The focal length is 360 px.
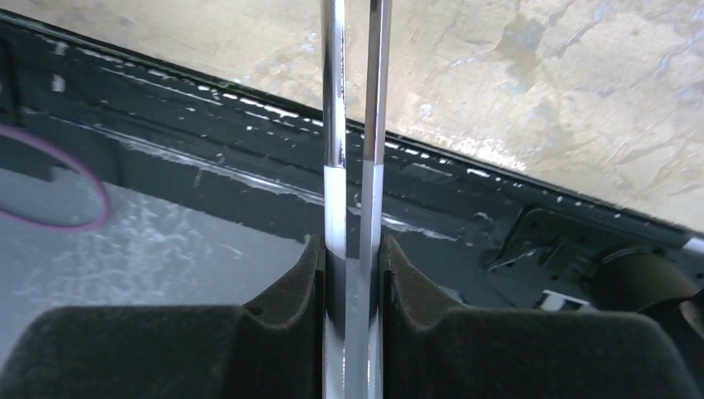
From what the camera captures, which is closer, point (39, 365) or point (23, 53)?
point (39, 365)

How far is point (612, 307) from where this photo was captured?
25.9cm

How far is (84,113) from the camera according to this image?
0.28 m

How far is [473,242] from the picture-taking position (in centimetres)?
29.9

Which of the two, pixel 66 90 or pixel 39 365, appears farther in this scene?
pixel 66 90

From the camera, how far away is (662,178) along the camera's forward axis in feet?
0.85

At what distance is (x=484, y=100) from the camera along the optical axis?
9.81 inches

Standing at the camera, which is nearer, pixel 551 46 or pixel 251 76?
pixel 551 46

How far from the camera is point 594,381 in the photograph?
30 millimetres

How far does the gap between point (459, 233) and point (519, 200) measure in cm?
5.3

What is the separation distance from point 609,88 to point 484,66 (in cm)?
8.4

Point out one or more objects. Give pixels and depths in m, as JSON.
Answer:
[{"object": "black base rail", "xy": [207, 159], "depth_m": 0.293}]

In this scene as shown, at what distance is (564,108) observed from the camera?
24.5 centimetres

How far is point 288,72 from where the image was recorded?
256mm

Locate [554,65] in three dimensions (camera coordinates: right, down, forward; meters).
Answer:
(0.129, -0.091, 0.232)

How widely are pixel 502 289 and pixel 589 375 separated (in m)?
0.31

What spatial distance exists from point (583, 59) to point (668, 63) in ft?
0.17

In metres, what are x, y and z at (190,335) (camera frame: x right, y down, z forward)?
(-0.016, 0.013, 0.035)
